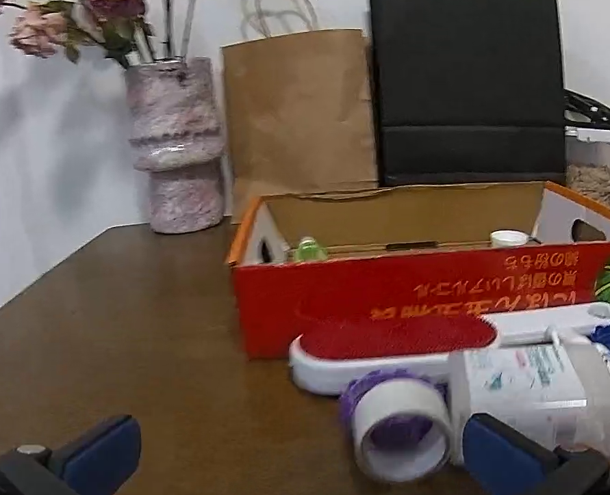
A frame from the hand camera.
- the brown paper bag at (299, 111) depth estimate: 27.1 in.
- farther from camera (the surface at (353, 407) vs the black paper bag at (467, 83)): The black paper bag at (467, 83).
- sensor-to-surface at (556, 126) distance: 24.3 in.
